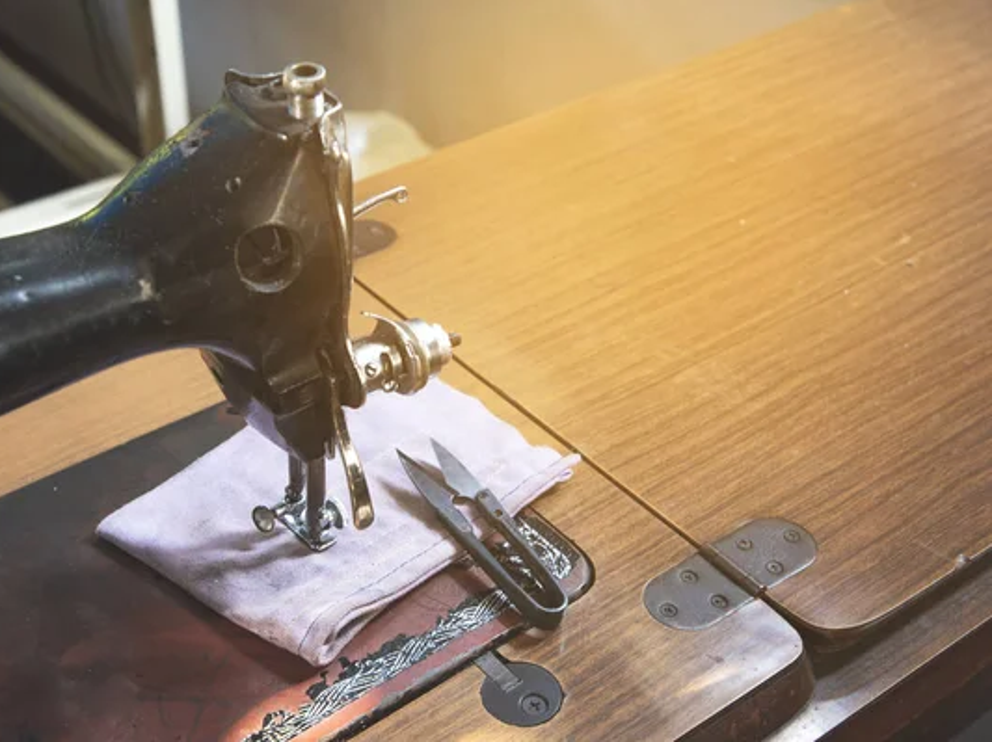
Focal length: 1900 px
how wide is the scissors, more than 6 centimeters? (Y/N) N.
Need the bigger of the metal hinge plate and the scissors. The scissors.
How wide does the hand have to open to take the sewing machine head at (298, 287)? 8.5 centimeters.
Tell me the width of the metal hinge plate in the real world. 3.1 centimeters.
